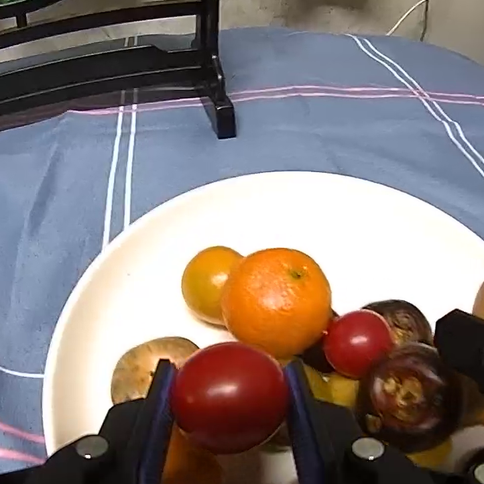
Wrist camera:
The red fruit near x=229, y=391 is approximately 3 cm in width.
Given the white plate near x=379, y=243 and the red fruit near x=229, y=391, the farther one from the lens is the white plate.
